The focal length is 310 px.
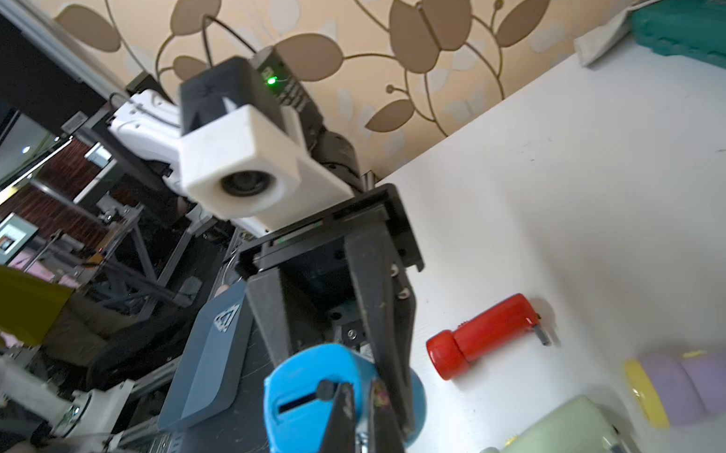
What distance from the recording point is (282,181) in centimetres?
11.7

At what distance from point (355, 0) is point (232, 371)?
2.113 feet

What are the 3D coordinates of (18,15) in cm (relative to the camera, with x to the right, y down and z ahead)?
(-57.4, -32.6, 51.9)

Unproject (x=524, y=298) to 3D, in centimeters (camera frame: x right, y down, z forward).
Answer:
(17.0, 7.0, 33.4)

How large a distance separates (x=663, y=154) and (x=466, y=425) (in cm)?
35.6

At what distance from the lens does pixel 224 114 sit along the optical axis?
0.11m

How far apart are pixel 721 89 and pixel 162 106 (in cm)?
61.6

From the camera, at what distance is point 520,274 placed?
38.1 cm

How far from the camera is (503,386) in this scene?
323 millimetres

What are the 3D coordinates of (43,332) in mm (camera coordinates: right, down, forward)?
(-1294, 400, 1274)

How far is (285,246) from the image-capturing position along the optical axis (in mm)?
172

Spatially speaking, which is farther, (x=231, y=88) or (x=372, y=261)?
(x=372, y=261)

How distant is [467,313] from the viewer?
39.4 centimetres

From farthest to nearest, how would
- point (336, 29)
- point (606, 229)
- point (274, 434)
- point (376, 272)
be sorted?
point (336, 29) > point (606, 229) > point (376, 272) > point (274, 434)

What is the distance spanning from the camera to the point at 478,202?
0.49m

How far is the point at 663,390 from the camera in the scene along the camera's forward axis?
23.0 cm

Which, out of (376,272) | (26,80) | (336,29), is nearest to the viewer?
(376,272)

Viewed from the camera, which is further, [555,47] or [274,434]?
[555,47]

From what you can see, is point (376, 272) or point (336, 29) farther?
point (336, 29)

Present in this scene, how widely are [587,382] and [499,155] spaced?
338 mm

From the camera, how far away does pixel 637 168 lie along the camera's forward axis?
36.5cm

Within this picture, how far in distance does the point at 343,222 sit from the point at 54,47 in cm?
70.9

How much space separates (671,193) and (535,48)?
38.1 centimetres
